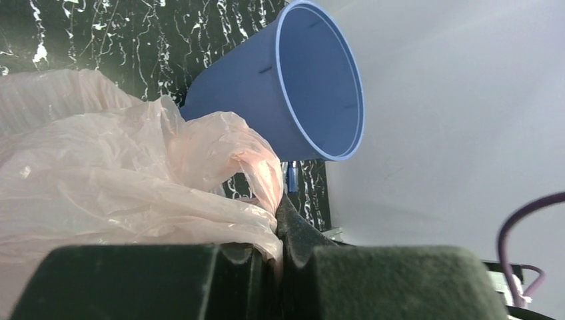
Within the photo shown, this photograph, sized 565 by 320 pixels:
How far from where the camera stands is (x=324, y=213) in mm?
885

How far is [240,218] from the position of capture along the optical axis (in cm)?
10.3

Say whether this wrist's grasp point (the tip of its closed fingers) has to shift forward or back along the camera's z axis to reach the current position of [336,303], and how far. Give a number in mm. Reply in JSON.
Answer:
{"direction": "back", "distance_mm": 115}

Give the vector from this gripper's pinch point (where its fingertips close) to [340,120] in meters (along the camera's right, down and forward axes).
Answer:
(0.121, -0.097, 0.389)

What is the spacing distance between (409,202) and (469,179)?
15.6cm

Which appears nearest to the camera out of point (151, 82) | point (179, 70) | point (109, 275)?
point (109, 275)

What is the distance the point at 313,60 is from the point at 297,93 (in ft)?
0.239

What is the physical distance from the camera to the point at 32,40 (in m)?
0.392

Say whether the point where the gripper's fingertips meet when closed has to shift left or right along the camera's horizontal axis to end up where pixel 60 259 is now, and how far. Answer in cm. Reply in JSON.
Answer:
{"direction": "left", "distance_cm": 2.3}

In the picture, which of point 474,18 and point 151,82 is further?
point 474,18

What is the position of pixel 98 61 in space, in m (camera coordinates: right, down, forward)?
(-0.284, -0.162, 0.453)

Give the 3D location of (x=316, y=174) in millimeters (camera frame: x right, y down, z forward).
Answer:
(118, 35, 880)

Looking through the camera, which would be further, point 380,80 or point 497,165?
point 380,80

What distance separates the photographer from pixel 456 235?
711 millimetres

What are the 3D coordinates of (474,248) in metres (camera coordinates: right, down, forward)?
(0.474, 0.206, 0.685)

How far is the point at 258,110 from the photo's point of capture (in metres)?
0.394

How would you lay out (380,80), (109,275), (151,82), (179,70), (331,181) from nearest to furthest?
(109,275) → (151,82) → (179,70) → (380,80) → (331,181)

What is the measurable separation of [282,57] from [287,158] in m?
0.221

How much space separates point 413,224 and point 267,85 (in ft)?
2.029

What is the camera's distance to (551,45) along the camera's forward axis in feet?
1.989

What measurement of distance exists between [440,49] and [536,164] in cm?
35.3

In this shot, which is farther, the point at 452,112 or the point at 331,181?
the point at 331,181

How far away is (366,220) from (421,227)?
0.503 ft

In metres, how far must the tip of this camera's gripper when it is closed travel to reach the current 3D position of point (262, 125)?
0.265

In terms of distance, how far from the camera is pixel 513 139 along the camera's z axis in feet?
2.104

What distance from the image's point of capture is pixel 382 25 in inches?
33.52

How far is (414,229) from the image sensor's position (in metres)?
0.776
